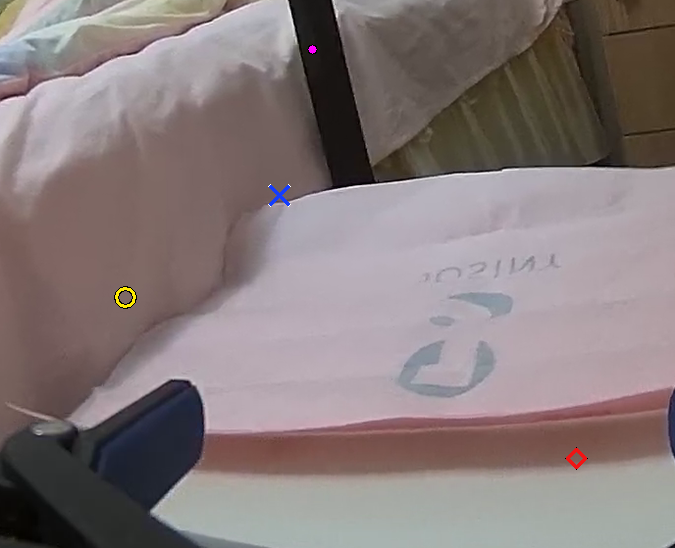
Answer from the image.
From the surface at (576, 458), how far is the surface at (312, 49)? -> 42.7 centimetres
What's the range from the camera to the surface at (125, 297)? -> 43.6 centimetres
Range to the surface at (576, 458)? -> 23.8 centimetres
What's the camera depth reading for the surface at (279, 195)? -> 56.0 centimetres
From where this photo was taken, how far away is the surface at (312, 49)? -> 57.1 centimetres
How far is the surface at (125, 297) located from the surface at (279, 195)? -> 16.9 centimetres
